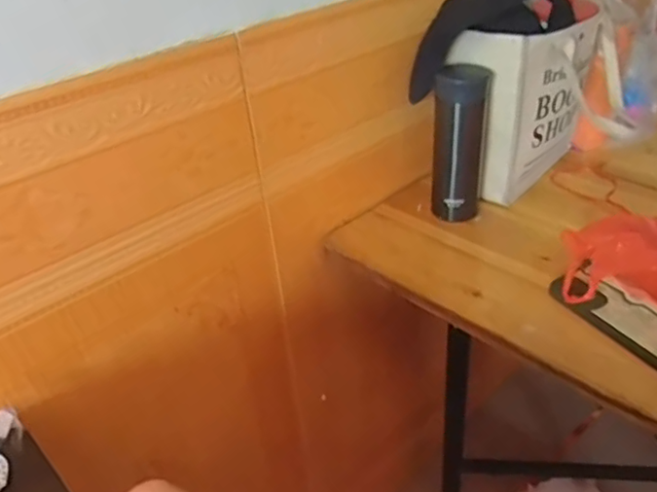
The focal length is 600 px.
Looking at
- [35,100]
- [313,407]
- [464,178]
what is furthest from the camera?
[313,407]

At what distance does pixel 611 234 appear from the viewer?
669 mm

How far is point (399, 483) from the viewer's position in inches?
45.05

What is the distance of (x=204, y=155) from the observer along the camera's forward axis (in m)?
0.624

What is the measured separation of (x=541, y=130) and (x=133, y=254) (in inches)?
21.36

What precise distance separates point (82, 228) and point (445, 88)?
42.8 centimetres

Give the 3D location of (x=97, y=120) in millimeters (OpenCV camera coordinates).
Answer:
(-197, -108, 540)

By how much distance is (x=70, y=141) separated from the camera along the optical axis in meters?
0.531

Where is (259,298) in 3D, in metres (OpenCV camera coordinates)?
(-0.086, 0.067, 0.763)

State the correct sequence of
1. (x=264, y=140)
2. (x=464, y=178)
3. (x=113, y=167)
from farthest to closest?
(x=464, y=178)
(x=264, y=140)
(x=113, y=167)

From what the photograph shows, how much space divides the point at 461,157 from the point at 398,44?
163 millimetres

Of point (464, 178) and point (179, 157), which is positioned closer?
point (179, 157)

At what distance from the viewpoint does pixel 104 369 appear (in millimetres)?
639

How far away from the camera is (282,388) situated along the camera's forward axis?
0.877 meters

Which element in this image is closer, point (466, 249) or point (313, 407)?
point (466, 249)

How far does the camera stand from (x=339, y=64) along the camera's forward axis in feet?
2.360

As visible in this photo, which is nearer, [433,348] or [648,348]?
[648,348]

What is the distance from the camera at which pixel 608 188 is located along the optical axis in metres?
0.848

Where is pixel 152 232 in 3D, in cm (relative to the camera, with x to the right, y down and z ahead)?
(-17.3, -1.2, 61.3)

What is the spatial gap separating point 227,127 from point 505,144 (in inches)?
14.61

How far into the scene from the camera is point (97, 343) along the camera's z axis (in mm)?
618

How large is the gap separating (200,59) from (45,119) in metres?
0.151

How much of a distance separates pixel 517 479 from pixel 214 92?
3.087 feet
